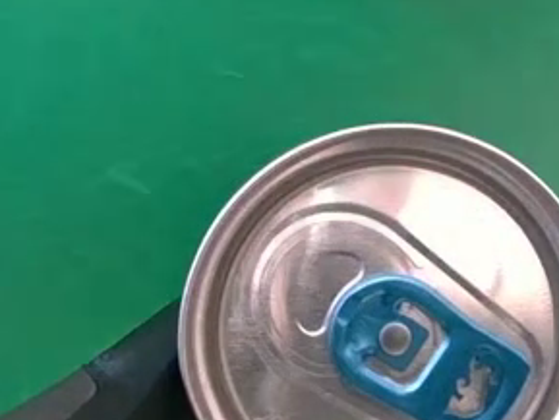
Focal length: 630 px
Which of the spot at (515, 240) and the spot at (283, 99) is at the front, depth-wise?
The spot at (515, 240).
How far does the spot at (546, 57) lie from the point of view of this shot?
0.219 metres.
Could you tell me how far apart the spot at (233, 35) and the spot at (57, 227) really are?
0.092 metres.
